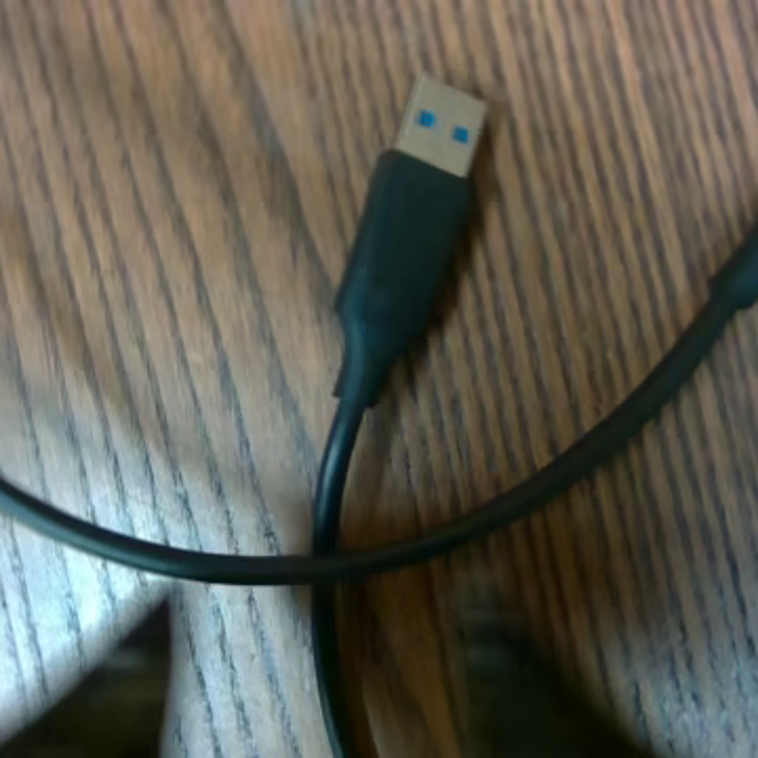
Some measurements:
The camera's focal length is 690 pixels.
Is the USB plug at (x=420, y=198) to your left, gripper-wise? No
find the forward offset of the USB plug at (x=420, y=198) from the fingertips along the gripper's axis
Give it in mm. 34 millimetres
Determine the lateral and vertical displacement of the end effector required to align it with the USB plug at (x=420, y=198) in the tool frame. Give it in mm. Right by 14 millimetres and up by 52 millimetres
